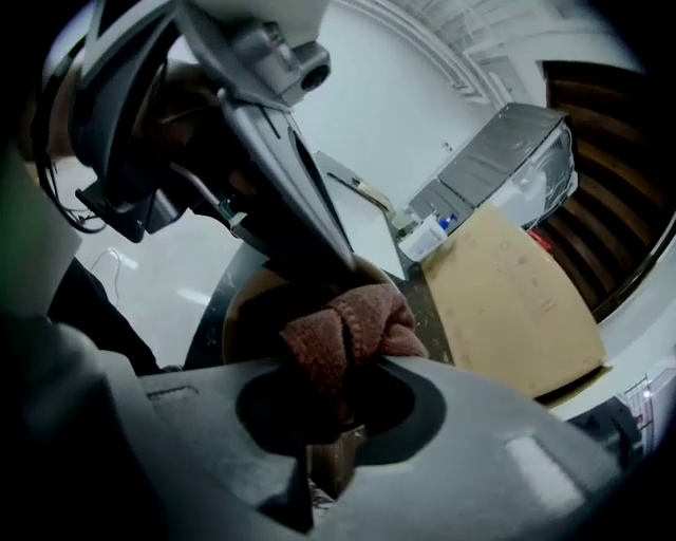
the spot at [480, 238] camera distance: 385mm
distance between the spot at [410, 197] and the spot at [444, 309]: 2572mm
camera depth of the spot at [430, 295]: 463mm
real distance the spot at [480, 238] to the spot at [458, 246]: 74mm
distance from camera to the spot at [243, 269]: 192mm
